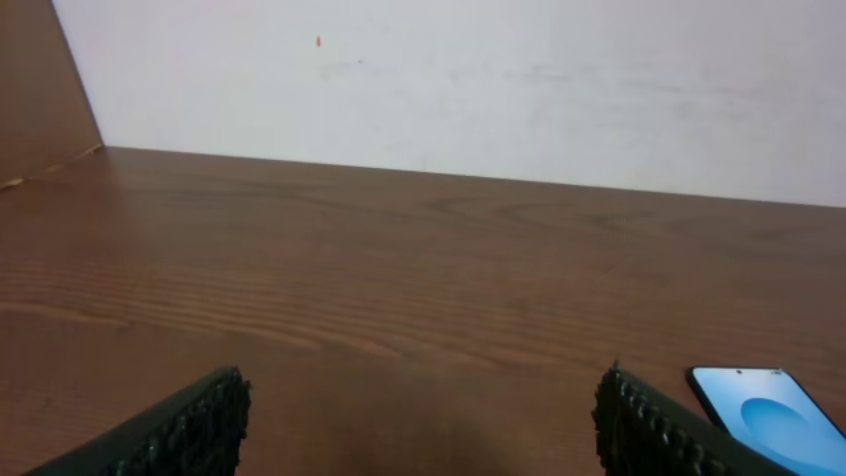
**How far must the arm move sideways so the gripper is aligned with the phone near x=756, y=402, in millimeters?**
224 millimeters to the right.

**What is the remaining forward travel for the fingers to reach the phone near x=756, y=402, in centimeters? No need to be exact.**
I'd say 14 centimeters.

